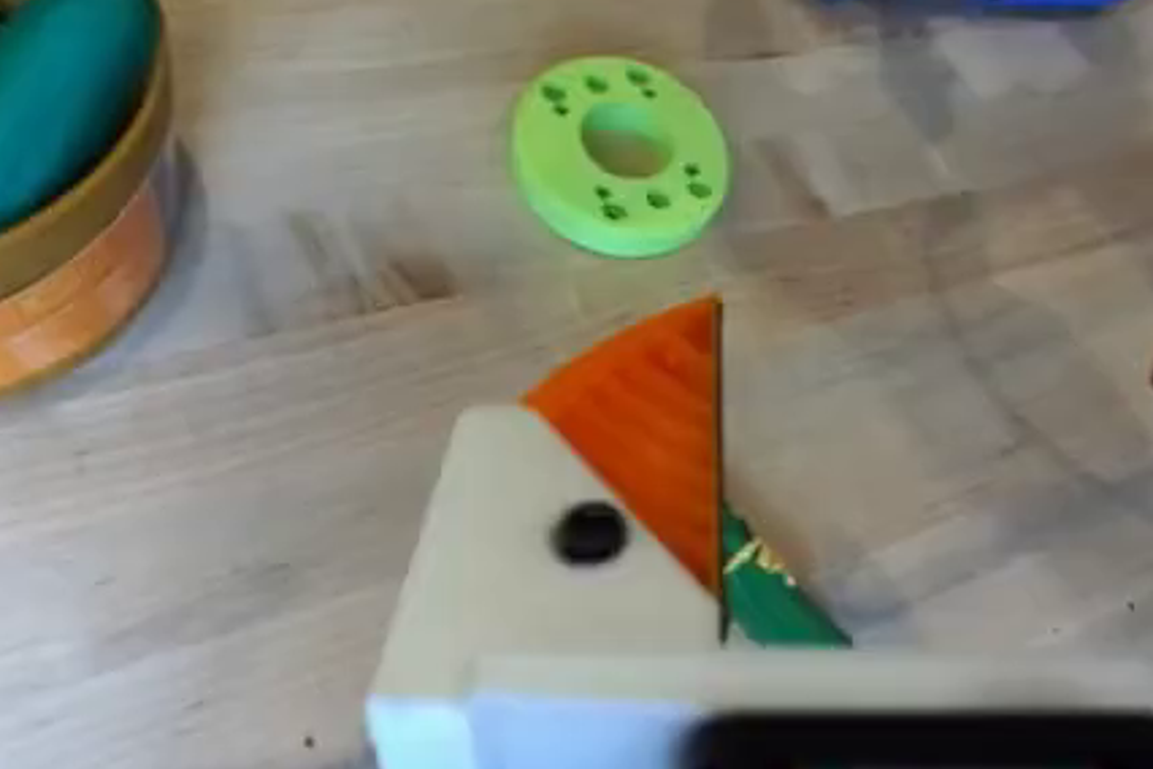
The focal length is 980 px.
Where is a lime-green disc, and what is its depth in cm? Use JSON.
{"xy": [618, 134], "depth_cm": 41.7}
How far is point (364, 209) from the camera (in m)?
0.372
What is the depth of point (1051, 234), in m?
0.484
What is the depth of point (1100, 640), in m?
0.389
